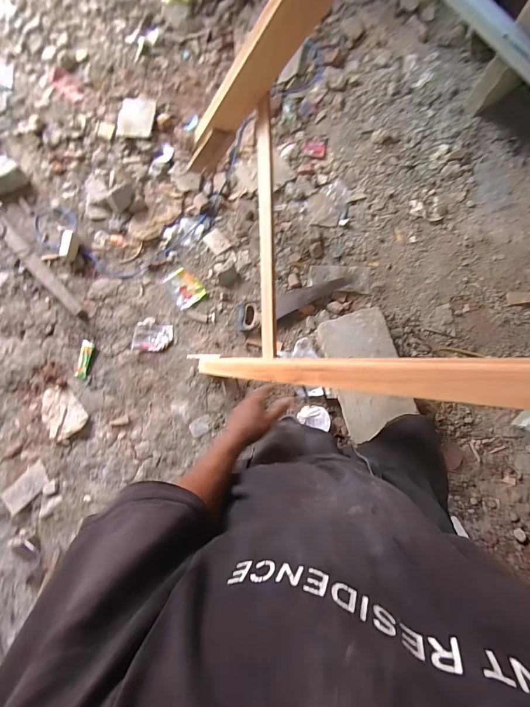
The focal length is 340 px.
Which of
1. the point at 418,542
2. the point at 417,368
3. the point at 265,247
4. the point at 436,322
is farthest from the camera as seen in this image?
the point at 436,322

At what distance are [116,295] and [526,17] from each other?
165.2 centimetres

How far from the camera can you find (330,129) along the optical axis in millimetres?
1476

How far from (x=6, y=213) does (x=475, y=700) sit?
6.257ft

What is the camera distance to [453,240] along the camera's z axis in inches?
53.36

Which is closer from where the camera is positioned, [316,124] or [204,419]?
[204,419]

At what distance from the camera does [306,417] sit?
50.19 inches

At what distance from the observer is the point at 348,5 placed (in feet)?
4.873

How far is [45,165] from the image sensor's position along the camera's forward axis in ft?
4.919

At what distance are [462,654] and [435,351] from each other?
124.8cm

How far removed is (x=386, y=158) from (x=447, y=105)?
30.9 centimetres

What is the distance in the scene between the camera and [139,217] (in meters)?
1.484

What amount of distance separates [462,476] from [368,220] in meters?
1.045

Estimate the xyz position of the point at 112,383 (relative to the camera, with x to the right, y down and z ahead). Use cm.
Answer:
(-61.8, 12.2, 137.1)

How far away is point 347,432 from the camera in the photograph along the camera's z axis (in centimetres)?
126.3

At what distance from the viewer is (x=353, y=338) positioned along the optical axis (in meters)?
1.268

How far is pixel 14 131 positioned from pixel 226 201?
100.6 centimetres

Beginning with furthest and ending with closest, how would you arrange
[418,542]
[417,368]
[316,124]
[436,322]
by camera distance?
[316,124], [436,322], [417,368], [418,542]

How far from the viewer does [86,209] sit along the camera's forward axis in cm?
147.9

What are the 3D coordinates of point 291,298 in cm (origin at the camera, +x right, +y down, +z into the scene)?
(10.6, -22.4, 138.2)

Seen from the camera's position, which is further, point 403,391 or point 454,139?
point 454,139

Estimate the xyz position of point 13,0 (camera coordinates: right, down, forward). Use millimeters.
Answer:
(-1188, -1665, 1594)
